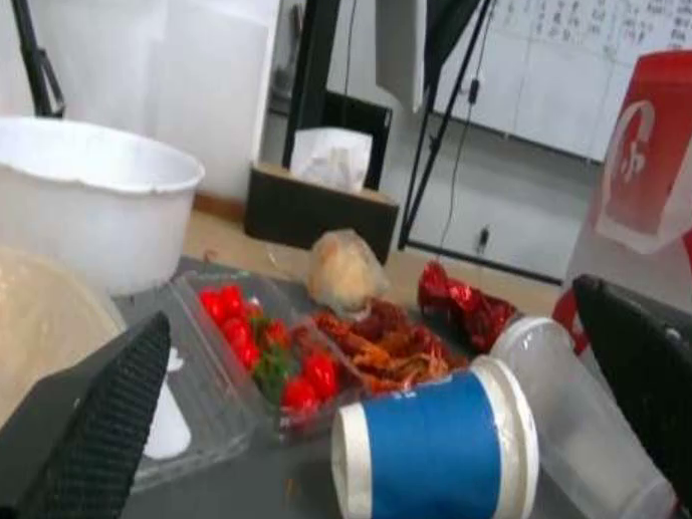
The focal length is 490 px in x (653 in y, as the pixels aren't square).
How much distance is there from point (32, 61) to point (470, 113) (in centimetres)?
225.1

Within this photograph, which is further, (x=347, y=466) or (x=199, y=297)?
(x=199, y=297)

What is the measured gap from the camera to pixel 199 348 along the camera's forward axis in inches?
14.47

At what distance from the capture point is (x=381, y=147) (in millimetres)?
2650

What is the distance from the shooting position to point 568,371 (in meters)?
0.377

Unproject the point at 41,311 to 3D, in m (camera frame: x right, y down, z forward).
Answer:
(-0.190, 0.025, 0.293)

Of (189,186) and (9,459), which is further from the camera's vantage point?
(189,186)

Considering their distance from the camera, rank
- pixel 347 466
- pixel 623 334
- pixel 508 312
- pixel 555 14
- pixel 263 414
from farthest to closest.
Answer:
pixel 555 14
pixel 508 312
pixel 263 414
pixel 347 466
pixel 623 334

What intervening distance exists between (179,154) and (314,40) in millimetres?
456

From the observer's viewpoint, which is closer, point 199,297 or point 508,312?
point 199,297

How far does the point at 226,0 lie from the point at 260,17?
0.052 meters

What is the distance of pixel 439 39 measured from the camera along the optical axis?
4.266 ft

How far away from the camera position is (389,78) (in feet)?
4.804

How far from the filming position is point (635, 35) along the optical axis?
2565mm

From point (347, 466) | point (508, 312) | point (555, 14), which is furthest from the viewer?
point (555, 14)

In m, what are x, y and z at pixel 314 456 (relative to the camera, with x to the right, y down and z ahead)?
(-0.021, 0.101, 0.329)

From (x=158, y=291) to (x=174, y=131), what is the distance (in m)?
0.331

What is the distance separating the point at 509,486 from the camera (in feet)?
0.924

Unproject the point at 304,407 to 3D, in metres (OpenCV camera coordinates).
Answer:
(-0.028, 0.075, 0.325)

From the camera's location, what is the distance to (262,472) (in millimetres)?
304

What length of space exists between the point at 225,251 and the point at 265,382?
0.282 meters

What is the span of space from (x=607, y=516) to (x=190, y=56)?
646 millimetres

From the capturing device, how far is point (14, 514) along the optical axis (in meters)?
0.063
